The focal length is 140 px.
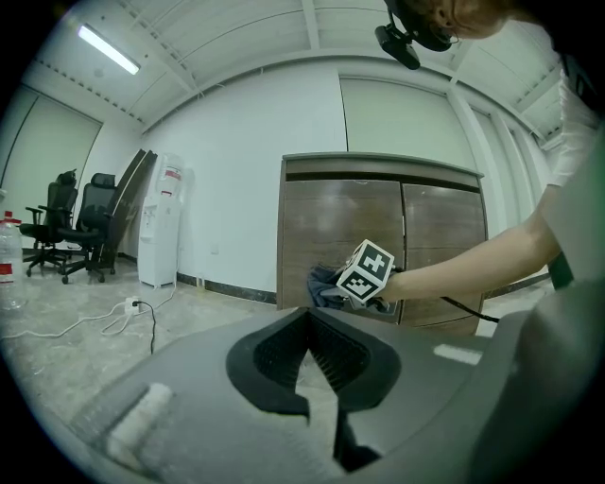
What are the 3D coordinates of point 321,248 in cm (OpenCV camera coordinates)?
(5.5, 2.6, 39.6)

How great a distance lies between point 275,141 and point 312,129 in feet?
1.04

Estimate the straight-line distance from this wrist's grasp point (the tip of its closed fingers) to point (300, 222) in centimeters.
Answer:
31.5

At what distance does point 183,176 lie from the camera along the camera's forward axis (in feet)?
3.79

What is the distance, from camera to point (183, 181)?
116.2 cm

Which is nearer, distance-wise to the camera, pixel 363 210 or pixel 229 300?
pixel 363 210

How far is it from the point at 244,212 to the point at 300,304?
34.11 inches

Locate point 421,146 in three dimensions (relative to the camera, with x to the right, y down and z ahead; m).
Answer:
(1.077, -0.836, 0.926)

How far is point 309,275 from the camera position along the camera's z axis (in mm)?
380

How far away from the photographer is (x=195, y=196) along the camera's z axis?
1140 millimetres

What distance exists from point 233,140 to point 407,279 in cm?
158.3

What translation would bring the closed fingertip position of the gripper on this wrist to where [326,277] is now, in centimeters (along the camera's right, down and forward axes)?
(5.7, 5.0, 26.0)

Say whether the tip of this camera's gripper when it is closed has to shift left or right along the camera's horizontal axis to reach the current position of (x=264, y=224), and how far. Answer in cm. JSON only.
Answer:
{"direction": "left", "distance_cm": 28.1}

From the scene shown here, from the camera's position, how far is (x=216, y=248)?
106.2 cm

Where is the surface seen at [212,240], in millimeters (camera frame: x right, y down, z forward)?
(-754, 14, 1073)

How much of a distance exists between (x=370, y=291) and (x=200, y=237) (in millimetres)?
1344

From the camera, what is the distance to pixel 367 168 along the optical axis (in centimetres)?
38.1

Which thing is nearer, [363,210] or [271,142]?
[363,210]

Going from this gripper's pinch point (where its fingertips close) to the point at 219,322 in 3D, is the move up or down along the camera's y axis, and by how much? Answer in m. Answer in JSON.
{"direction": "down", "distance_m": 0.400}

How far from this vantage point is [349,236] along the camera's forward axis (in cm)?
38.5

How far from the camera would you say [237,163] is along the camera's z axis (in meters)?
1.07

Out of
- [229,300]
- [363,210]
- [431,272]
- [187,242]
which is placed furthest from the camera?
[187,242]

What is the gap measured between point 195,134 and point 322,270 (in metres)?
2.07

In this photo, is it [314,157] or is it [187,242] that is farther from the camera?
[187,242]

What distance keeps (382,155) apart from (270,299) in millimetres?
1022

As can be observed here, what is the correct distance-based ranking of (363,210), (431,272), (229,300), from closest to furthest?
1. (431,272)
2. (363,210)
3. (229,300)

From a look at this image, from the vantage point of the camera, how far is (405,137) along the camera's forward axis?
0.96 metres
